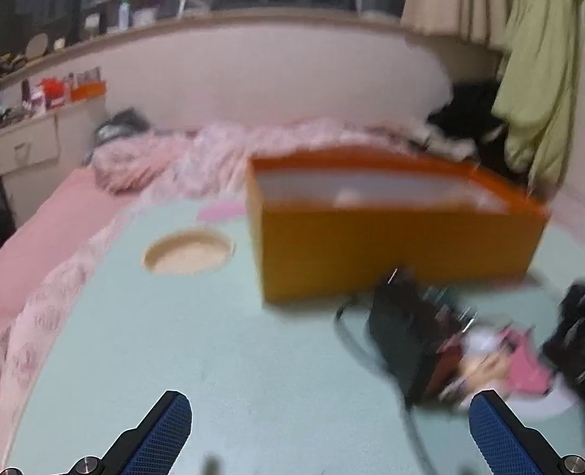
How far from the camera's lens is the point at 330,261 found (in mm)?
203

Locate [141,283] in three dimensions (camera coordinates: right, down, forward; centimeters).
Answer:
(-11.7, 3.1, 23.5)

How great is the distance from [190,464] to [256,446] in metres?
0.032

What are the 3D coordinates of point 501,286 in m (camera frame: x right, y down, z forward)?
(0.172, 0.036, 0.232)

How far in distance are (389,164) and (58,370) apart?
32.9cm

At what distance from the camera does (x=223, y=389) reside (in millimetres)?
154

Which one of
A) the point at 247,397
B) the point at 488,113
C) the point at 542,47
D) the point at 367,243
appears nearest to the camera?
the point at 247,397

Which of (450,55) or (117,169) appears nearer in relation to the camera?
(117,169)

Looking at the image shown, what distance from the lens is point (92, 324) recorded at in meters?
0.193

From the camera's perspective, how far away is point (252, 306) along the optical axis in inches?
8.35

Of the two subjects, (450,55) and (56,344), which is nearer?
(56,344)

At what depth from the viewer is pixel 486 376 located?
0.129 metres

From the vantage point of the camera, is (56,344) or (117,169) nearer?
(56,344)

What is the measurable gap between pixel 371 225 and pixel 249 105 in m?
1.391

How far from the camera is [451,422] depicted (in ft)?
0.429

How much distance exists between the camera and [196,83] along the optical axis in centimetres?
134.4

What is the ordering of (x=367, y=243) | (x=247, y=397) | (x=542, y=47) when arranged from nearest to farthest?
(x=247, y=397) → (x=367, y=243) → (x=542, y=47)

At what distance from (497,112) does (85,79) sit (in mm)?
1786

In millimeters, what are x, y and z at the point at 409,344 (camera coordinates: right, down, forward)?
(54, 49, 140)

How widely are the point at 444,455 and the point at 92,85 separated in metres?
1.648

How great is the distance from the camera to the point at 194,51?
4.161 feet

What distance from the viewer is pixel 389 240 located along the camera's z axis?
202mm

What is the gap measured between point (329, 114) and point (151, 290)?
141.3 centimetres
